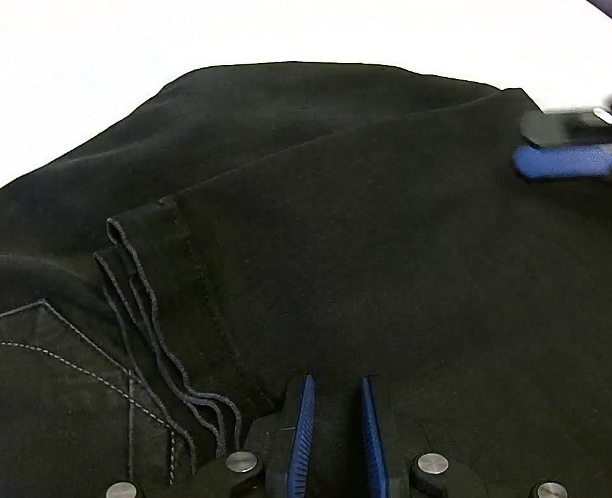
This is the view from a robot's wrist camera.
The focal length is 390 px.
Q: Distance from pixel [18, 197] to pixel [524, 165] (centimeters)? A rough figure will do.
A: Approximately 25 cm.
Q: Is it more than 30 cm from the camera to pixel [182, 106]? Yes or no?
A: no
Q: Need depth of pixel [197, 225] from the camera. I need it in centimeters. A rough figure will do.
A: Somewhere near 14 cm.
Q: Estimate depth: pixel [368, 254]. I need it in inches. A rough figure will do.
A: Around 6 in.
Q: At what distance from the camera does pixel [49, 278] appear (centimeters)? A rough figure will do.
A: It's roughly 13 cm from the lens.
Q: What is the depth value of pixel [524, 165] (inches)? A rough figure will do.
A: Roughly 7 in from the viewpoint.
